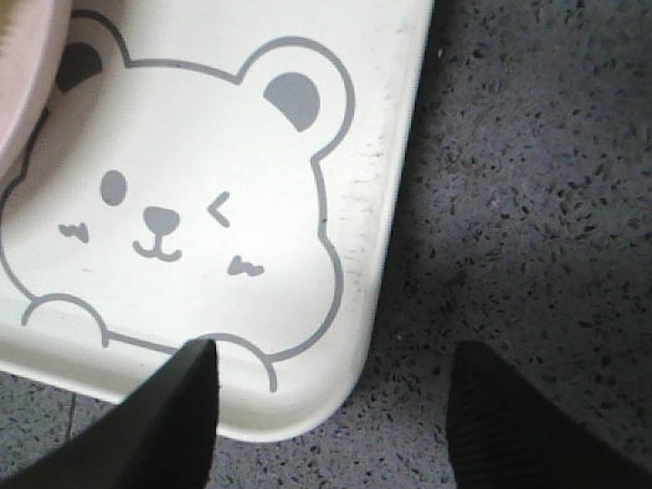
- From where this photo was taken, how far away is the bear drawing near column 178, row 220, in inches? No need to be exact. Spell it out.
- seven inches
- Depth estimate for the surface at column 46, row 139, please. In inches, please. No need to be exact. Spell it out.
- eight inches
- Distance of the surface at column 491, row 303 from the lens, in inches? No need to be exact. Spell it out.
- six inches
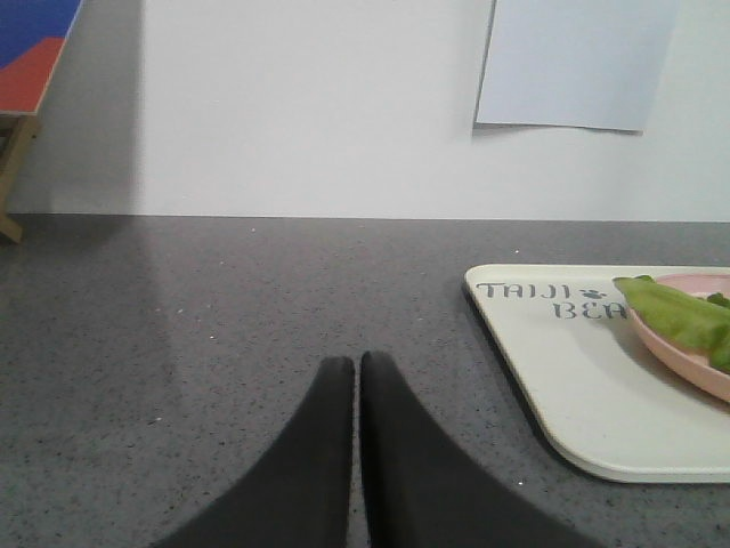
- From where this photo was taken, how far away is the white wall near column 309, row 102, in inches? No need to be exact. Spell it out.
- twenty-five inches
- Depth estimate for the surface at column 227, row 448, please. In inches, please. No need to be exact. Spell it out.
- eleven inches
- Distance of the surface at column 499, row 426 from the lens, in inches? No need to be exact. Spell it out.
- twelve inches
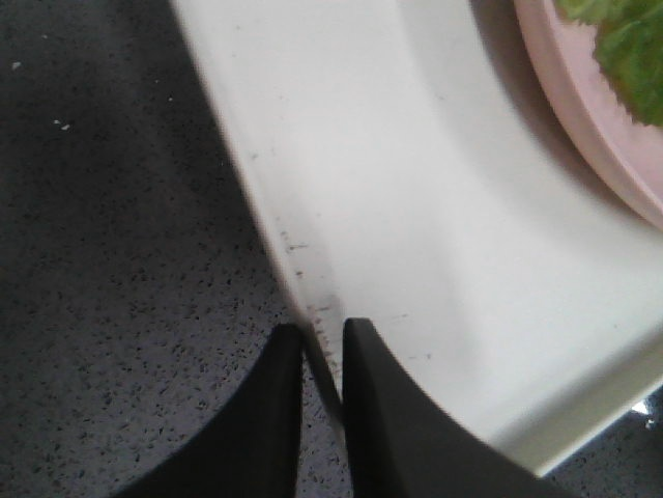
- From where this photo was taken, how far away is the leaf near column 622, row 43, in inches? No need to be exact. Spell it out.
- six inches
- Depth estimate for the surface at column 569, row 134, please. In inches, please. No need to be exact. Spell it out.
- six inches
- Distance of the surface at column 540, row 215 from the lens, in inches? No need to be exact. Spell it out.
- six inches
